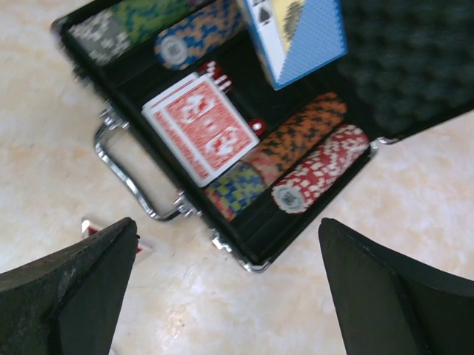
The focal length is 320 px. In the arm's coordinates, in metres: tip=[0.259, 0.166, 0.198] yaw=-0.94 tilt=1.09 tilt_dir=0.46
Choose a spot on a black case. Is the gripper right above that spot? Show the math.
Black case: pixel (442, 55)
Where the gripper would land: (176, 233)
Gap right in the image ≈ 0.212 m
Gap up in the image ≈ 0.158 m
Image right, in the arm's axes = (cos(yaw), sin(yaw)) = (cos(-0.94), sin(-0.94)) = (0.590, -0.808)
Image up, in the arm's axes = (-sin(yaw), cos(yaw)) = (0.808, 0.590)
Move = gap right × image right + gap up × image up = 0.212 × (0.590, -0.808) + 0.158 × (0.808, 0.590) = (0.253, -0.078) m
New position = tip + move = (0.259, 0.166) + (0.253, -0.078) = (0.512, 0.088) m
Length of the move = √(0.253² + (-0.078)²) = 0.265 m
Lined up (within 0.02 m)? 0.265 ≥ 0.02, so no
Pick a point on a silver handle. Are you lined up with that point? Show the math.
Silver handle: pixel (112, 123)
Where the gripper would land: (176, 233)
Gap right in the image ≈ -0.066 m
Gap up in the image ≈ 0.096 m
Image right, in the arm's axes = (cos(yaw), sin(yaw)) = (cos(-0.94), sin(-0.94)) = (0.590, -0.808)
Image up, in the arm's axes = (-sin(yaw), cos(yaw)) = (0.808, 0.590)
Move = gap right × image right + gap up × image up = -0.066 × (0.590, -0.808) + 0.096 × (0.808, 0.590) = (0.039, 0.110) m
New position = tip + move = (0.259, 0.166) + (0.039, 0.110) = (0.298, 0.276) m
Length of the move = √(0.039² + 0.110²) = 0.117 m
Lined up (within 0.02 m)? 0.117 ≥ 0.02, so no
